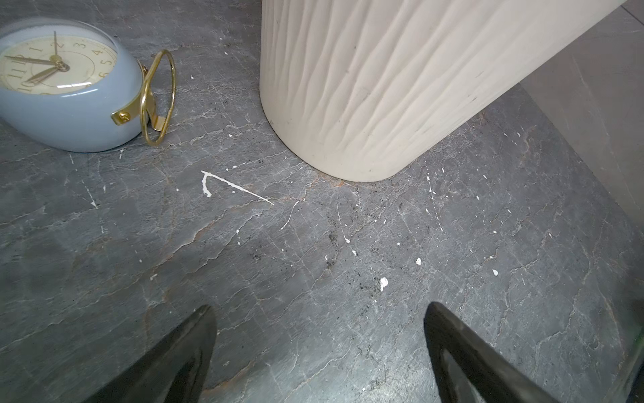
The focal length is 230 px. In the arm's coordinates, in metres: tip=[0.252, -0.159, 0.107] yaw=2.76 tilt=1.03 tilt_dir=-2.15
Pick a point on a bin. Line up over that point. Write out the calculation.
Bin: pixel (384, 87)
Spot straight below the gripper: (280, 327)
Gap right in the image ≈ 0.035 m
Gap up in the image ≈ 0.124 m
Image right, in the arm's axes = (cos(yaw), sin(yaw)) = (cos(2.76), sin(2.76)) = (-0.928, 0.372)
Image up, in the arm's axes = (-sin(yaw), cos(yaw)) = (-0.372, -0.928)
Move = gap right × image right + gap up × image up = 0.035 × (-0.928, 0.372) + 0.124 × (-0.372, -0.928) = (-0.079, -0.102) m
New position = tip + move = (0.252, -0.159) + (-0.079, -0.102) = (0.173, -0.261) m
Distance to move = √((-0.079)² + (-0.102)²) = 0.129 m
Lined up to begin with (within 0.02 m)? 0.129 ≥ 0.02, so no
